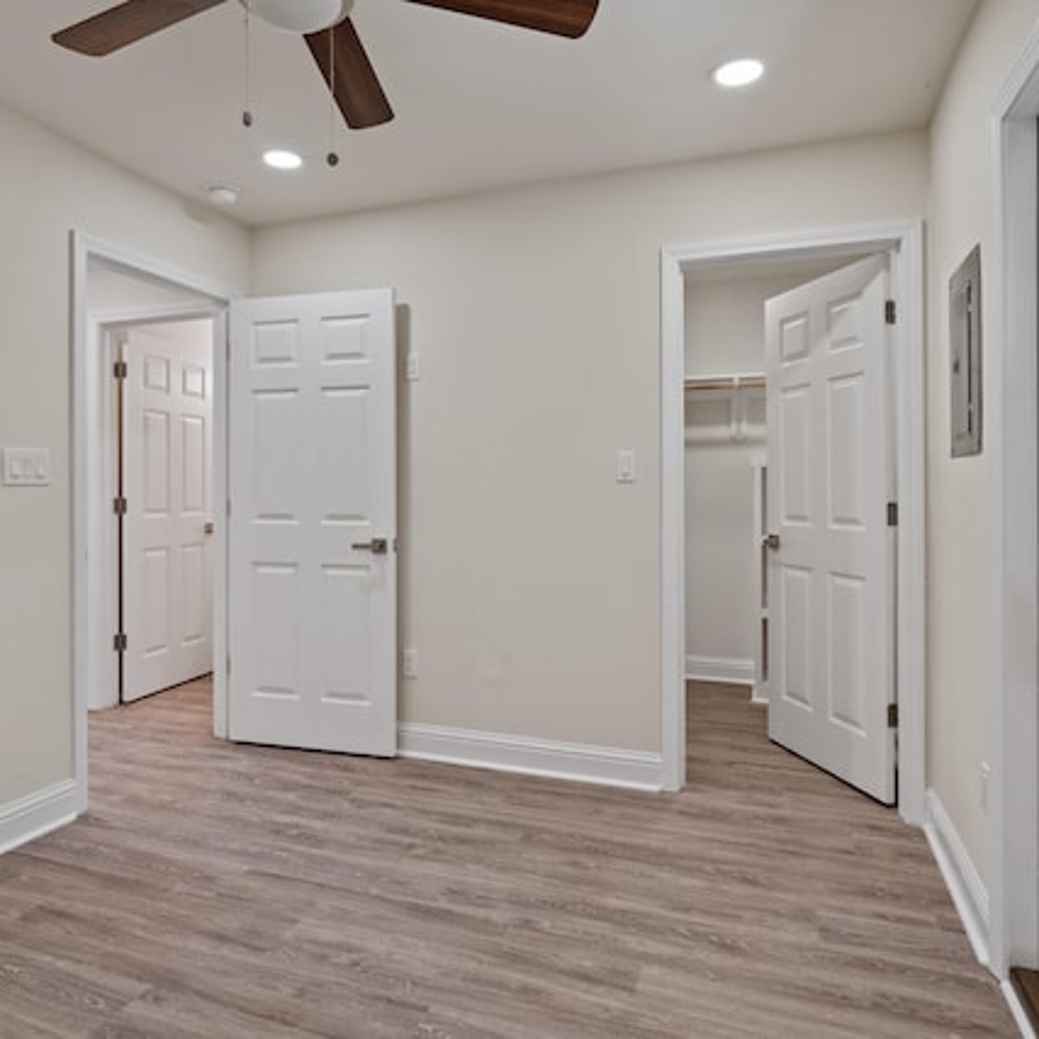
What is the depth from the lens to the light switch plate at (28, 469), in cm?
260.4
